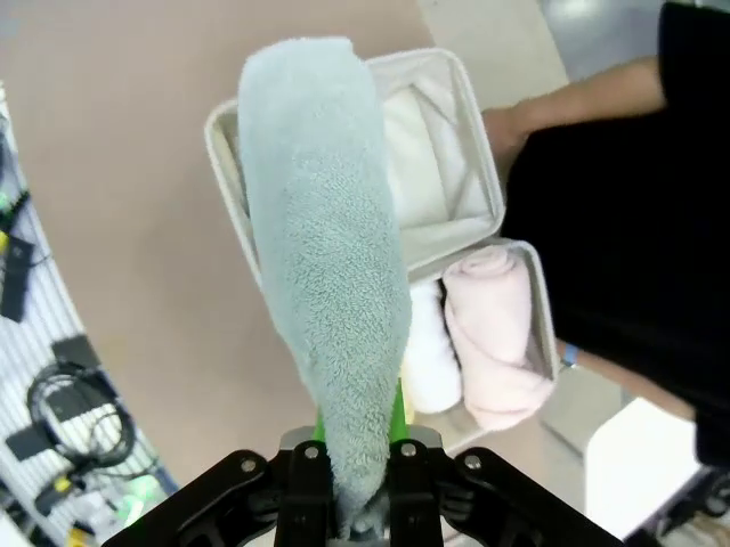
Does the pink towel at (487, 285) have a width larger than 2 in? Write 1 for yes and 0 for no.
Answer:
1
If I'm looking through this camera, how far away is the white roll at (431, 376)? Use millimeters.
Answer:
approximately 514 mm
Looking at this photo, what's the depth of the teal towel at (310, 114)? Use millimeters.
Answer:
approximately 143 mm
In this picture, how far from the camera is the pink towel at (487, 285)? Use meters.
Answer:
approximately 0.401 m
